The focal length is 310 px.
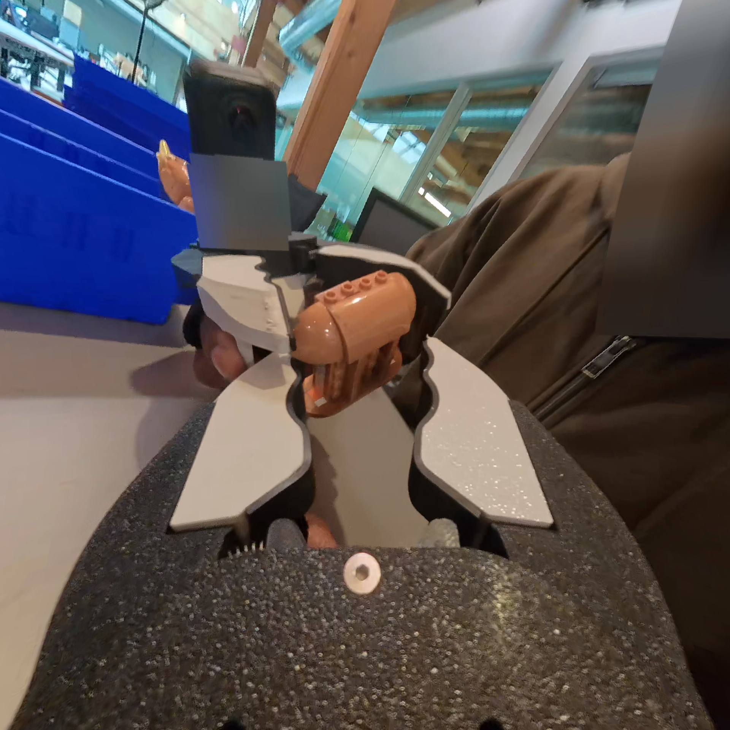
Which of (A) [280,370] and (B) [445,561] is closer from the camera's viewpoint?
(B) [445,561]

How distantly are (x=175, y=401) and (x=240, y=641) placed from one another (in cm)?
19.7

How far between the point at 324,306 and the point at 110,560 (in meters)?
0.08

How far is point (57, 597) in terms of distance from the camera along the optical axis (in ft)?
0.35

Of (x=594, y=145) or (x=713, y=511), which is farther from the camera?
(x=594, y=145)

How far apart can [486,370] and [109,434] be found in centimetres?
27.7

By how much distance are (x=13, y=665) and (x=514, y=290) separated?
1.126 feet

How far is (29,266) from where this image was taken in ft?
0.63

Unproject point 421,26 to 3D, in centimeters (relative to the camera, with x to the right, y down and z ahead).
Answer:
(58.9, -356.3, 321.9)

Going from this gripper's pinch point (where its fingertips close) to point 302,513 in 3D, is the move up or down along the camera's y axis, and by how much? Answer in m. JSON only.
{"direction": "down", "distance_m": 0.047}

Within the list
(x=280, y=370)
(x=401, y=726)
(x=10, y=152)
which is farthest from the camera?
(x=10, y=152)

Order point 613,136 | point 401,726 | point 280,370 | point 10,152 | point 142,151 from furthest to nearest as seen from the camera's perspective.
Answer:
1. point 613,136
2. point 142,151
3. point 10,152
4. point 280,370
5. point 401,726

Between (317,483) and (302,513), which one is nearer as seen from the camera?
(302,513)

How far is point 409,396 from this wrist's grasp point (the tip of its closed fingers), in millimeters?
230

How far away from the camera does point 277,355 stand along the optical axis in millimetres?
113

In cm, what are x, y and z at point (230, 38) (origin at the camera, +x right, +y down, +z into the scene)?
(-198.9, -482.5, 453.3)

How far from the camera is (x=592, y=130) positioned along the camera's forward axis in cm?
196.9

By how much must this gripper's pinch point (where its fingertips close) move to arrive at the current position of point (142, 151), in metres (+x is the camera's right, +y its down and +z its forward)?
(-0.241, -0.222, 0.189)

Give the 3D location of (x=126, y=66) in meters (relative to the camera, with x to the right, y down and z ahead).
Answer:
(-3.115, -3.905, 4.005)

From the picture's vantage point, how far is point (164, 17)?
13.863 ft

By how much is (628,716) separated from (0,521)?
0.19 m

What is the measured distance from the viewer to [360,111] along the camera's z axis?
455.9 centimetres

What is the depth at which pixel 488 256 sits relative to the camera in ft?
1.06

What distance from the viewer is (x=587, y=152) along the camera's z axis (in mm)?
1988

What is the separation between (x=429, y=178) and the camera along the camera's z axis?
378.4 centimetres

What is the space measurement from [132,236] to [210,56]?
21.684 feet

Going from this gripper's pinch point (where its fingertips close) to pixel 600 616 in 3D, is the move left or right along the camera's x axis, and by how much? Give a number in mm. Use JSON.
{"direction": "right", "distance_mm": 38}
